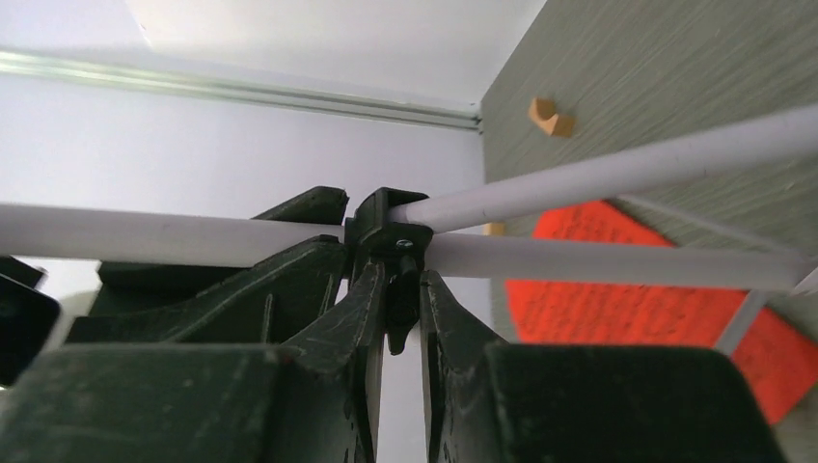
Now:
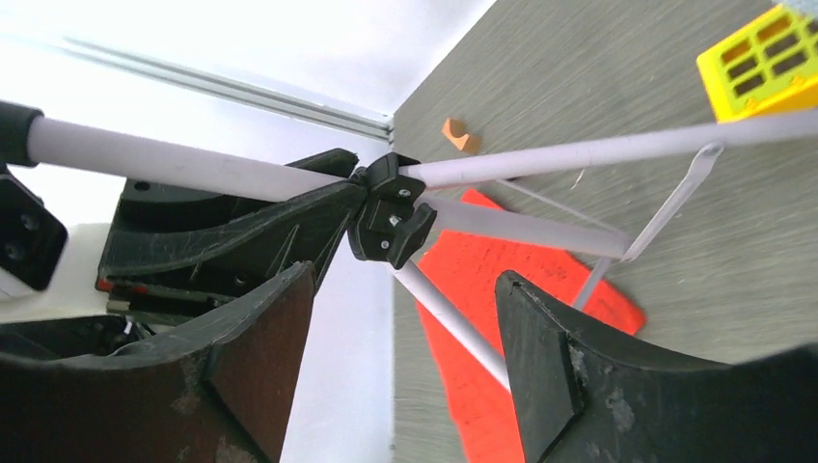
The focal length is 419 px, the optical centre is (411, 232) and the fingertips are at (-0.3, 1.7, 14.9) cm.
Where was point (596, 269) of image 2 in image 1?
[750, 298]
